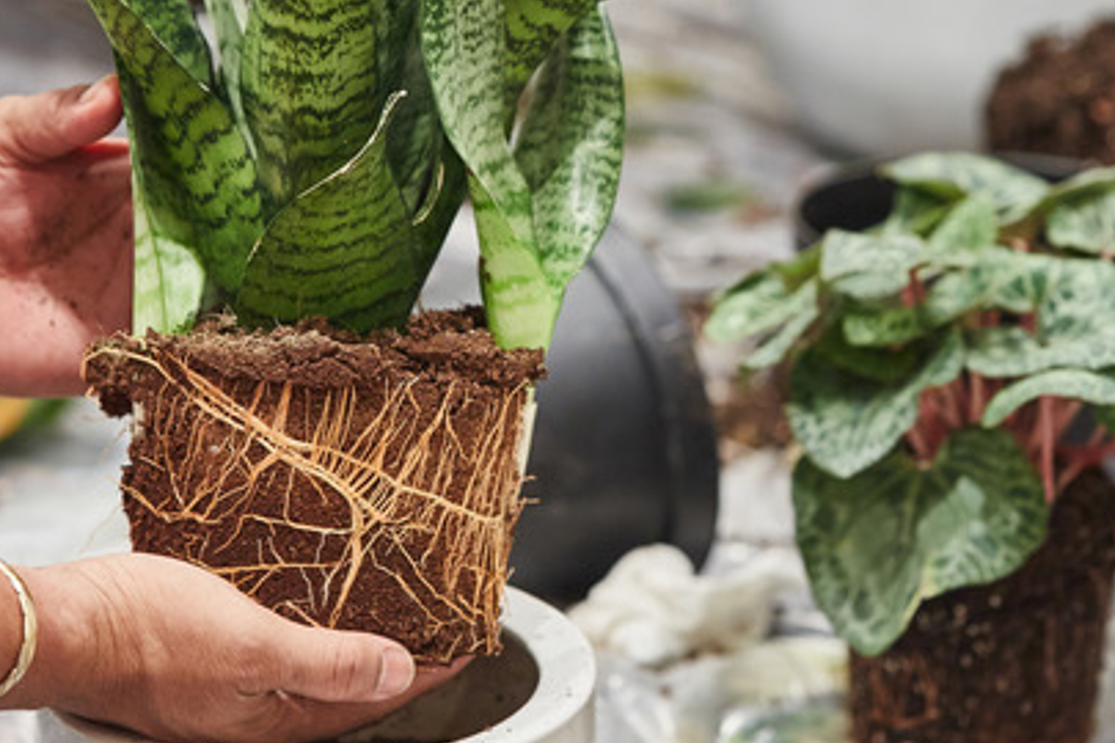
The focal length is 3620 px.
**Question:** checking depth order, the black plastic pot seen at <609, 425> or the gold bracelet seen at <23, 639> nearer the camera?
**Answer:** gold bracelet

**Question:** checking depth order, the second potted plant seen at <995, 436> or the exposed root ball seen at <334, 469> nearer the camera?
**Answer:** exposed root ball

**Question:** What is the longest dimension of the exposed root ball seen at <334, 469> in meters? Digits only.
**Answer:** 0.16

